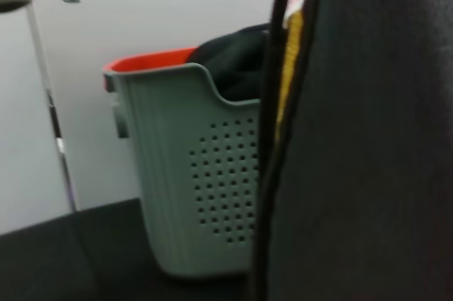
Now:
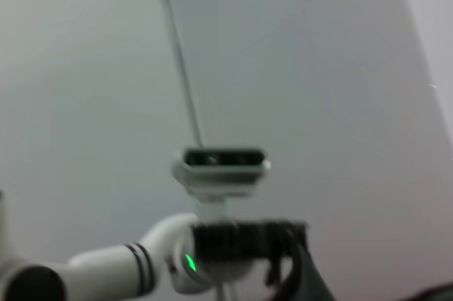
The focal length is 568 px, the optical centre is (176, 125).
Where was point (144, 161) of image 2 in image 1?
out of view
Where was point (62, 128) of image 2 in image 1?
out of view
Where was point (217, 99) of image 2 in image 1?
out of view
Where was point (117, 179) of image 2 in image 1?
out of view
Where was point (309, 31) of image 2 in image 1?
out of view
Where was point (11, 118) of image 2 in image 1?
out of view
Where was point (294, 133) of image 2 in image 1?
out of view
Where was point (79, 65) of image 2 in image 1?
out of view
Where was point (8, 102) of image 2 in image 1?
out of view
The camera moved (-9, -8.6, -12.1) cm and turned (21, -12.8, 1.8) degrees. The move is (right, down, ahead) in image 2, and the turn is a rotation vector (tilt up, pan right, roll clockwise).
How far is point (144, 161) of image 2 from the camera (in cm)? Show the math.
Match in image 1: out of view, so can't triangulate
Estimated depth ≈ 90.2 cm
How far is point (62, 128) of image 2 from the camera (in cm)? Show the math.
Match in image 1: out of view, so can't triangulate
Estimated depth ≈ 90.7 cm
